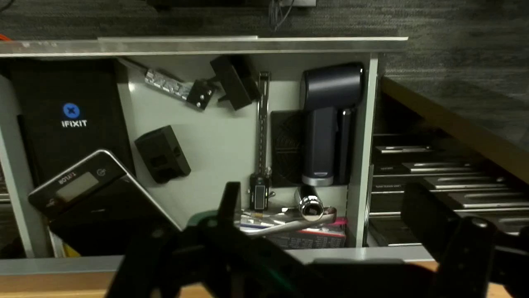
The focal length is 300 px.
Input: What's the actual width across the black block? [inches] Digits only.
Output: 2.2
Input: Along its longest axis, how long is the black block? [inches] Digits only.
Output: 3.1
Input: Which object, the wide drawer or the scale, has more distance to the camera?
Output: scale
